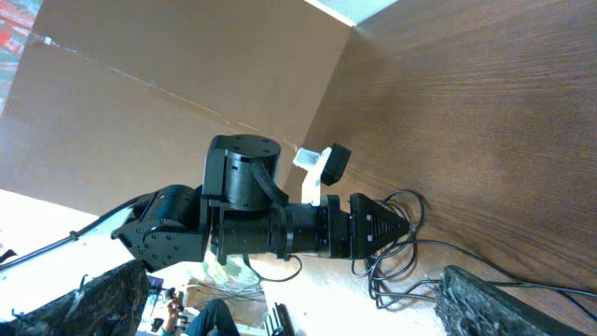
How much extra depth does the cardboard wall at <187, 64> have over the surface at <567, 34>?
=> 540 millimeters.
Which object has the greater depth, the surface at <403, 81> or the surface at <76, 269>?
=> The surface at <403, 81>.
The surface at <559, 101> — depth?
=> 280 millimeters.
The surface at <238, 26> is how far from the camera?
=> 848 millimeters.
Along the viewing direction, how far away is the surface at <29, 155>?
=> 784 millimeters.
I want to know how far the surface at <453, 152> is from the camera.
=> 377 millimeters.
